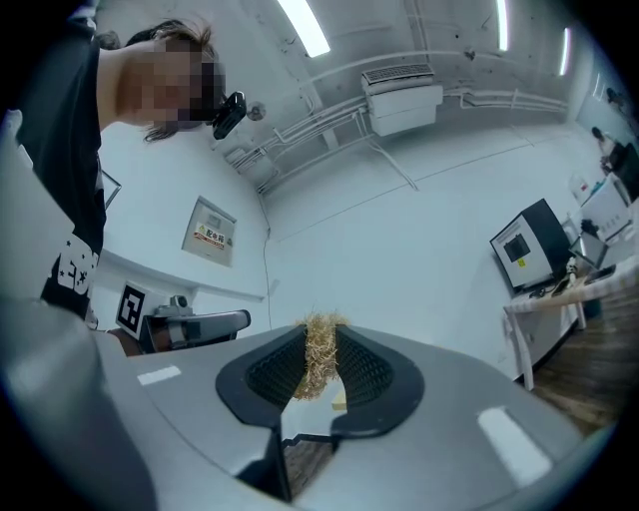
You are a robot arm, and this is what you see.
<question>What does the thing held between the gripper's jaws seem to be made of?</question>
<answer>It seems to be made of dry, straw-coloured plant fibres.</answer>
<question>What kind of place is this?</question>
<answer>An indoor room with white walls</answer>
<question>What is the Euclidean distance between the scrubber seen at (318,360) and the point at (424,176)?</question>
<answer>Between the scrubber seen at (318,360) and the point at (424,176), the distance is 1.90m.</answer>
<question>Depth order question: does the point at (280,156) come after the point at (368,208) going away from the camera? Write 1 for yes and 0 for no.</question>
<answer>1</answer>
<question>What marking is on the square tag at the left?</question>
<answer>A black and white blocky marker pattern</answer>
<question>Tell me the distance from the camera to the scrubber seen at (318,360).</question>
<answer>The z-distance from the camera to the scrubber seen at (318,360) is 0.10m.</answer>
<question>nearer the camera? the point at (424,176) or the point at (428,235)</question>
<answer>In the depth comparison of the point at (424,176) and the point at (428,235), the closer one is the point at (428,235).</answer>
